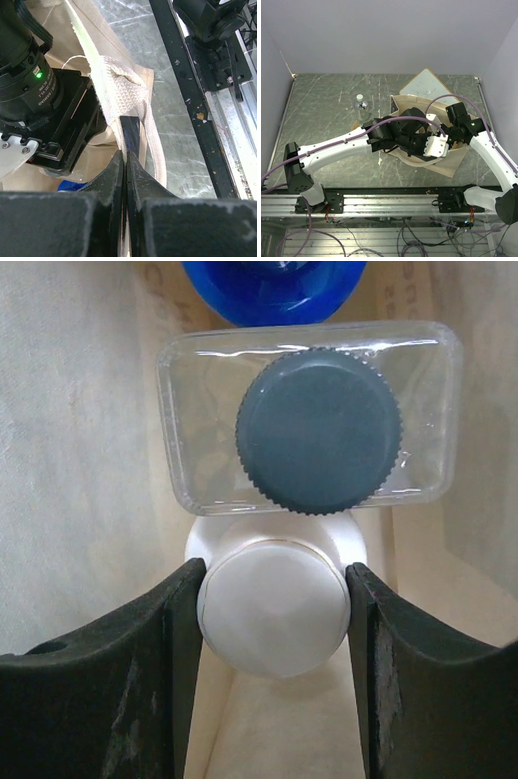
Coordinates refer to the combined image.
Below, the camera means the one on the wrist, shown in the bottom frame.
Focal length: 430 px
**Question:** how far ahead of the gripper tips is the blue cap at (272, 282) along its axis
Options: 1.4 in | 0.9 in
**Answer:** 1.4 in

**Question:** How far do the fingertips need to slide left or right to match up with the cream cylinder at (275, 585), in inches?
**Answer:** 0.1 in left

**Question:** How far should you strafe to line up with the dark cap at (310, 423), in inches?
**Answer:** 0.2 in right

